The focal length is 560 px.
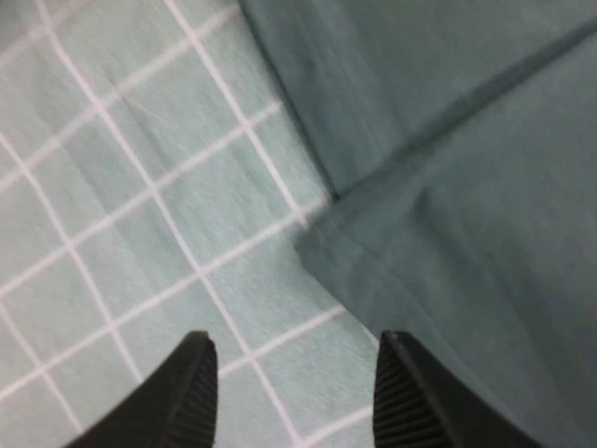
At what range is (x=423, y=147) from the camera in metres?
0.193

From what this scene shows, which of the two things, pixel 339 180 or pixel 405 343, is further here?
pixel 339 180

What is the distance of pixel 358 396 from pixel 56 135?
16.2 cm

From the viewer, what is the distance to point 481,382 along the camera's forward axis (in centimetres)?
19.7

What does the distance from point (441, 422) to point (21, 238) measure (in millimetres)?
218

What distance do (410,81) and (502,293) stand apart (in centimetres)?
7.8

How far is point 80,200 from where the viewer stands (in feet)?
0.768

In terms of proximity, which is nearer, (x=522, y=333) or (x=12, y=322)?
(x=522, y=333)

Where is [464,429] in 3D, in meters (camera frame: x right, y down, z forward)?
(0.023, 0.028, 0.078)

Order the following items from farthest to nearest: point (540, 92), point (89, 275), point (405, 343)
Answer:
point (89, 275)
point (540, 92)
point (405, 343)

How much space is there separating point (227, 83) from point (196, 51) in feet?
0.057

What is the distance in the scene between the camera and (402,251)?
0.199m

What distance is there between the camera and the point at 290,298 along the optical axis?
0.214 metres

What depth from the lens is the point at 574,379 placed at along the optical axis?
189 millimetres

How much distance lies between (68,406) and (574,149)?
0.748 feet

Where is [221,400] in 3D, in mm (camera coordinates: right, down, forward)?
(-32, 72, 227)

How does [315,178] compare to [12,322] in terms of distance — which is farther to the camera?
[12,322]

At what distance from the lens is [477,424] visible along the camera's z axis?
8.0 centimetres

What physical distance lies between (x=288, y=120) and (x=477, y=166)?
0.223ft

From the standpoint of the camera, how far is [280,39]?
7.91 inches

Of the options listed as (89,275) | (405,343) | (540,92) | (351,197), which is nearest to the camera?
(405,343)

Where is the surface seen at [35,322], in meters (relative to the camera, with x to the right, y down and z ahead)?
(-0.117, 0.044, 0.248)

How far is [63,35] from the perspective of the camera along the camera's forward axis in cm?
22.7
